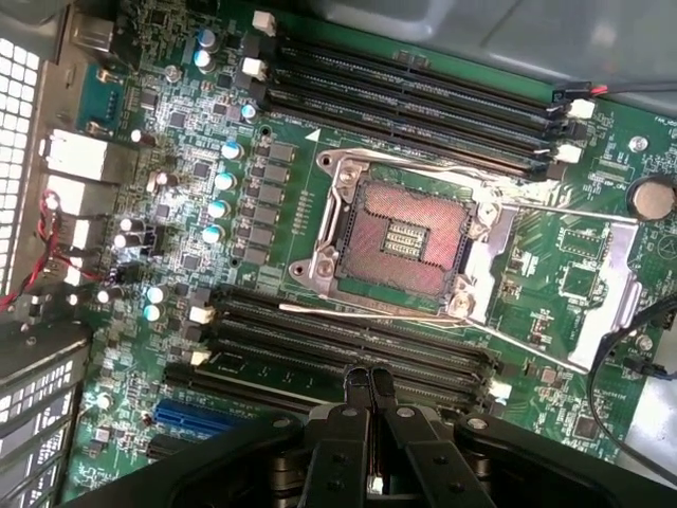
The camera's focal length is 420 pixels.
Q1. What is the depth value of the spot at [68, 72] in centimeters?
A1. 17.7 centimetres

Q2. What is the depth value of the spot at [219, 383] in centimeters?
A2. 20.6 centimetres

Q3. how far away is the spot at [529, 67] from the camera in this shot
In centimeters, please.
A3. 19.1 centimetres

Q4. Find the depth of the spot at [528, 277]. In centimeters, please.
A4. 21.0 centimetres

